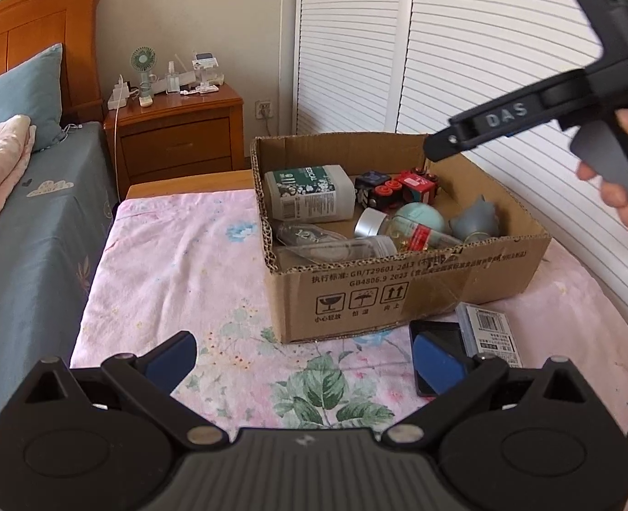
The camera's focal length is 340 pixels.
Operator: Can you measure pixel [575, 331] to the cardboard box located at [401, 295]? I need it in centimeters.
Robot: 20.4 cm
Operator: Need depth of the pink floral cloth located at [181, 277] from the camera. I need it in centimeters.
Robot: 30.2 cm
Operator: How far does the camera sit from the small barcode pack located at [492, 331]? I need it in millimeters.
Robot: 247 mm
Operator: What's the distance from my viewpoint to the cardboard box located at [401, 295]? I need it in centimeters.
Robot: 24.2 cm
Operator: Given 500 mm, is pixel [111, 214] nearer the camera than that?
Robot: nope
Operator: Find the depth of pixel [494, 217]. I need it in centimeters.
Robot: 28.9 cm
